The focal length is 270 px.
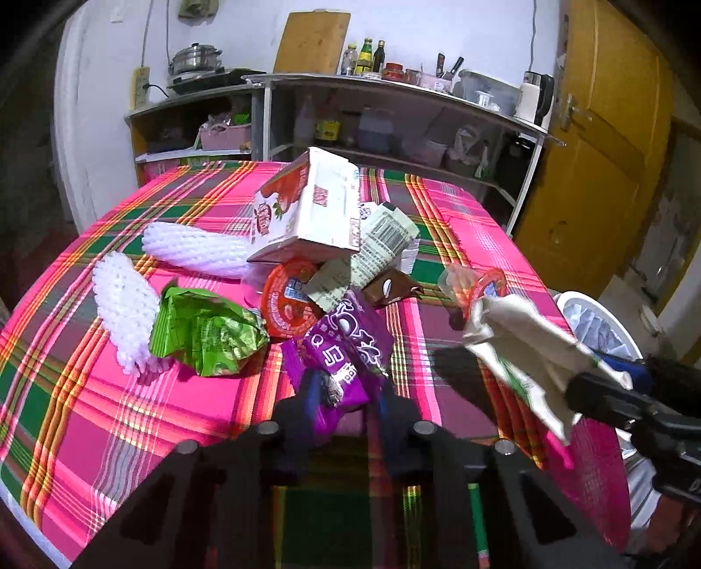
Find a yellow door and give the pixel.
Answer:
(605,175)

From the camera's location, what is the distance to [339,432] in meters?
0.120

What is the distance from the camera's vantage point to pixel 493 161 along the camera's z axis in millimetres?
1041

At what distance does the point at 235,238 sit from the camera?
0.594ft

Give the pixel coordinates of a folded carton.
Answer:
[364, 258]

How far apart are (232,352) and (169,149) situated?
1.311 meters

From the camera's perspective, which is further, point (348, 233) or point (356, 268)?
point (356, 268)

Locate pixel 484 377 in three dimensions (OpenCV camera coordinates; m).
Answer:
(0.086, 0.045, 0.150)

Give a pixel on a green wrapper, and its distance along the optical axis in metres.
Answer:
(206, 333), 0.126 metres

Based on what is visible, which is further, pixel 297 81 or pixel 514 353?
pixel 297 81

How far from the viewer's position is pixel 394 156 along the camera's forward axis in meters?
1.060

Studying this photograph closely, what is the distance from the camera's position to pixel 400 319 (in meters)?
0.179

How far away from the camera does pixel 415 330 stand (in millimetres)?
174

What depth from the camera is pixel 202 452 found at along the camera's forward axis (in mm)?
64

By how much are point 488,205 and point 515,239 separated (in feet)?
0.793

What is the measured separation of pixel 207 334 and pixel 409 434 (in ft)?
0.354

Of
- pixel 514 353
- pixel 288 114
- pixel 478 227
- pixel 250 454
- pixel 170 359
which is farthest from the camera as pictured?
pixel 288 114

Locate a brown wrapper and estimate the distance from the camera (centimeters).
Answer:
[390, 287], 18.0 centimeters

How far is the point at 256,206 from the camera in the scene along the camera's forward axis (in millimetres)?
159

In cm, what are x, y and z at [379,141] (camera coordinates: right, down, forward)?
(14.0, -73.0, 102.9)

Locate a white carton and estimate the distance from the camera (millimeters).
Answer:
(311, 210), 115 millimeters

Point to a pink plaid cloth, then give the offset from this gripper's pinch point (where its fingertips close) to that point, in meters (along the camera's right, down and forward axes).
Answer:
(132, 416), offset (-0.116, 0.025, -0.029)

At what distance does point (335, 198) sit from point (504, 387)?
150 millimetres
